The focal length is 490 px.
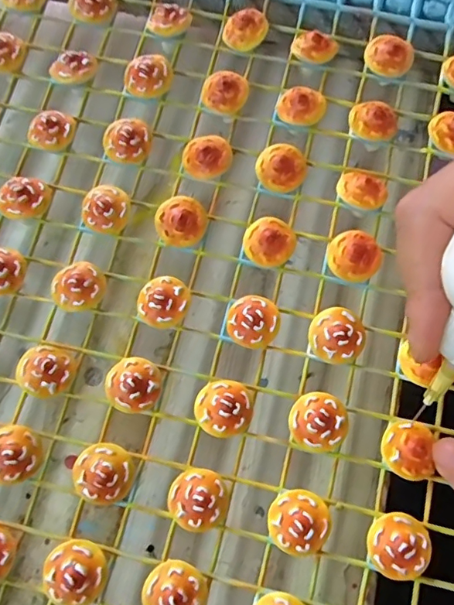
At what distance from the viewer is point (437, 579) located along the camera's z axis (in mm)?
150

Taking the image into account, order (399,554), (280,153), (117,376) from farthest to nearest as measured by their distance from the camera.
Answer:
(280,153) > (117,376) > (399,554)

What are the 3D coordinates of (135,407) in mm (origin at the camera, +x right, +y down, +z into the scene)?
(-32, 37, 171)

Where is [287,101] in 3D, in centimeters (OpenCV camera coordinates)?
(2.5, -8.2, 20.5)

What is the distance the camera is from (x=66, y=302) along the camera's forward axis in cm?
18.4

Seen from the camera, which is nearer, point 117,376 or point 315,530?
point 315,530

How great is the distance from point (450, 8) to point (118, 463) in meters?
0.238

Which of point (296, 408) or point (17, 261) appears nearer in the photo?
point (296, 408)

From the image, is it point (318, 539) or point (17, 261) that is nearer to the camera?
point (318, 539)

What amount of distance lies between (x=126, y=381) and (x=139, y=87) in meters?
0.123

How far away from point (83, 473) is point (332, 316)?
10.2 centimetres

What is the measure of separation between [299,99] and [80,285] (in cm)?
11.5

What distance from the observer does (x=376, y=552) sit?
149 mm

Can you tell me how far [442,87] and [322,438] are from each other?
15.8 centimetres

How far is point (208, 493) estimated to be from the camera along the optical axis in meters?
0.158

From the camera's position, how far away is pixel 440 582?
149mm

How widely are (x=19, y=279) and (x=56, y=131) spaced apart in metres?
0.064

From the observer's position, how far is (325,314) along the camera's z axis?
0.577ft

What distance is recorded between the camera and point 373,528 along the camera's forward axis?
15.4cm

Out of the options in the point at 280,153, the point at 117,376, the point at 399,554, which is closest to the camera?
the point at 399,554

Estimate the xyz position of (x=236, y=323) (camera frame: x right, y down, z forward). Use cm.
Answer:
(0.3, 0.8, 17.8)

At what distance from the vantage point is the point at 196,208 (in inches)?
7.60

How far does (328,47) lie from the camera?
0.691 ft
